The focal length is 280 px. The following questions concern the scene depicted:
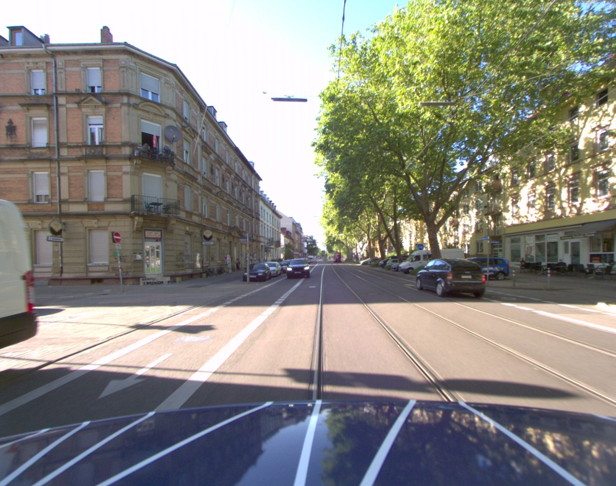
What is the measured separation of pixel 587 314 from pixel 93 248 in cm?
2492

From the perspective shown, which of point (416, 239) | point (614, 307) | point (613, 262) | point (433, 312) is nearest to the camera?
point (433, 312)

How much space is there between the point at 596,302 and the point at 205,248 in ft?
86.0

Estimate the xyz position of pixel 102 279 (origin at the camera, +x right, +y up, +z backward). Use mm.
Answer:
(-13244, -2388, -18354)

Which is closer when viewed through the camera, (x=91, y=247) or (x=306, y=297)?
(x=306, y=297)

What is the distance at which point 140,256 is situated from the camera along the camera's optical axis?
18.7 m

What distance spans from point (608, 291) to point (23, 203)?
33569 mm

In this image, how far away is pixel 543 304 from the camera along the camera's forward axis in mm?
9148

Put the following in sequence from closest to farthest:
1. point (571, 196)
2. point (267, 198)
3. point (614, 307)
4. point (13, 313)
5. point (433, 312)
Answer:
point (13, 313) < point (433, 312) < point (614, 307) < point (571, 196) < point (267, 198)

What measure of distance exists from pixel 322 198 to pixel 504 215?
31.2 metres

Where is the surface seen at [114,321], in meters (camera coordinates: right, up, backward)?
(-5.60, -2.30, -8.13)

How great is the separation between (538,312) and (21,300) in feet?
38.1

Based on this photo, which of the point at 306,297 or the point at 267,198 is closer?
the point at 306,297

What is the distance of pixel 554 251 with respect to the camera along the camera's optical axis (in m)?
24.6

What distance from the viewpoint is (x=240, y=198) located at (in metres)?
36.9

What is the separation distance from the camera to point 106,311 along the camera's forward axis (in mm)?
9995

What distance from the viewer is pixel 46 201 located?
62.7 ft

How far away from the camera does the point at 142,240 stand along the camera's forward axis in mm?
18961

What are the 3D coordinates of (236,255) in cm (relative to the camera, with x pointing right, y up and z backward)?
(-903, -164, -3551)

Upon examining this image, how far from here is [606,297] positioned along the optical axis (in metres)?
11.0

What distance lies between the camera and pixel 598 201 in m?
20.9

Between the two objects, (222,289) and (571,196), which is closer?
(222,289)

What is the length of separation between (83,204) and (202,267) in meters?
9.08
